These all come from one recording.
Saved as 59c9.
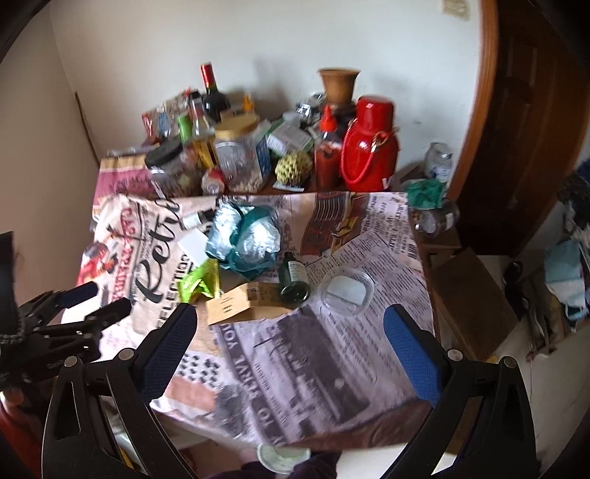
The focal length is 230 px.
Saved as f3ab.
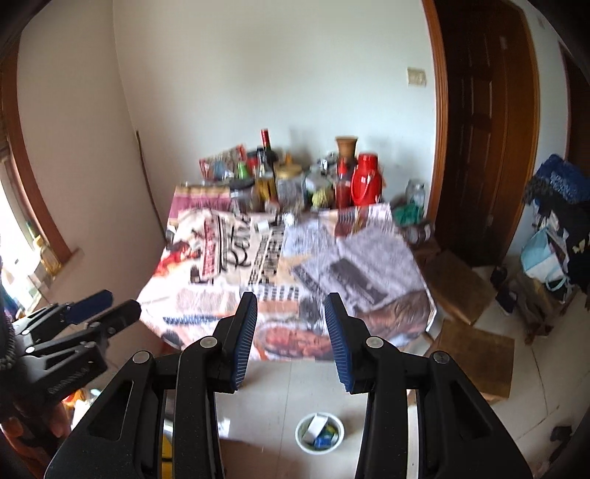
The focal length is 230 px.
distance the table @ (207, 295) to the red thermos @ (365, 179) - 57.9 centimeters
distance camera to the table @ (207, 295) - 54.7 centimeters
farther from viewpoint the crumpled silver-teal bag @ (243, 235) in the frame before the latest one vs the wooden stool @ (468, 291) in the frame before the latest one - The wooden stool
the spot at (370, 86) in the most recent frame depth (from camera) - 75.6 centimeters
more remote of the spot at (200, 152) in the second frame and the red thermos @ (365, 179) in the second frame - The spot at (200, 152) in the second frame
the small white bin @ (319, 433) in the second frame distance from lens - 67.7 centimeters
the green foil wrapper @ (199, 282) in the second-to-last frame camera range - 31.3 centimeters
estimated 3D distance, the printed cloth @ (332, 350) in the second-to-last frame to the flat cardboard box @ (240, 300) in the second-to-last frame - 13.9 centimeters
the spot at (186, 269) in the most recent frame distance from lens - 63.9 centimeters
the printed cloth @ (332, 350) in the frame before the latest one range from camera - 27.1 centimeters
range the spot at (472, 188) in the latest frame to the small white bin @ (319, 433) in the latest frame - 200.6 centimeters
